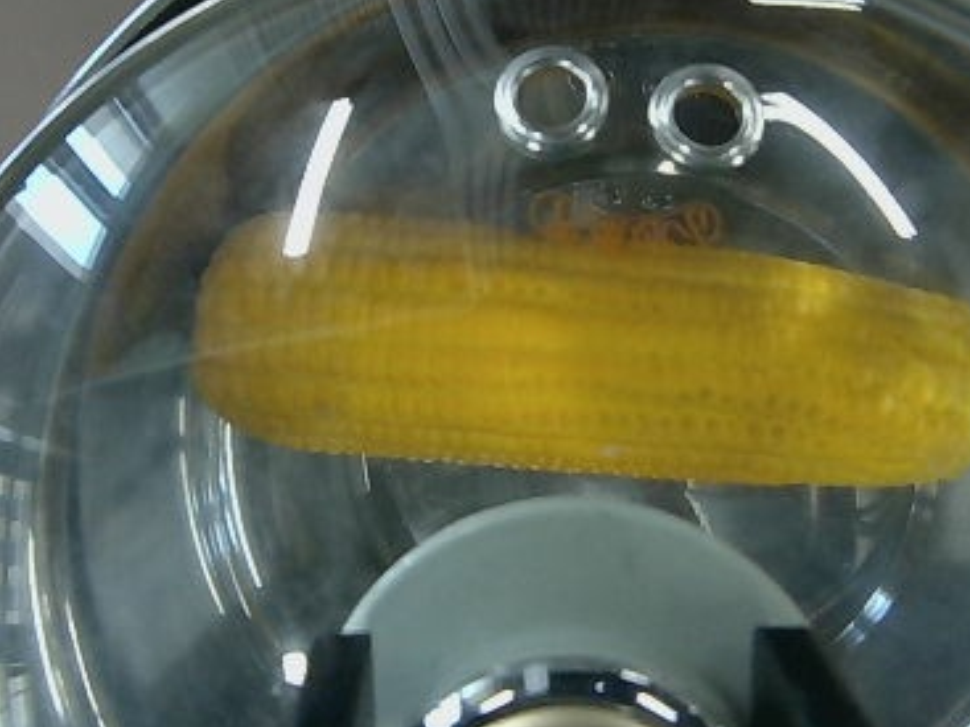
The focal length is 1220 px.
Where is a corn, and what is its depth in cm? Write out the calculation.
Location: (413, 337)
Endpoints: (655, 476), (676, 247)
Size in pixels = sqrt((676 - 655)^2 + (476 - 247)^2) = 230 px
Real size: about 4.3 cm
Depth = focal length * real size / size in pixels = 1220 * 4.3 / 230 = 22.8 cm
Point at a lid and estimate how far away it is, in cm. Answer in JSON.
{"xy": [730, 220], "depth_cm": 24.0}
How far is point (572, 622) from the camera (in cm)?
16.3
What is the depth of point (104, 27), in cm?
33.1
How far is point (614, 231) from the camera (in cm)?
23.2
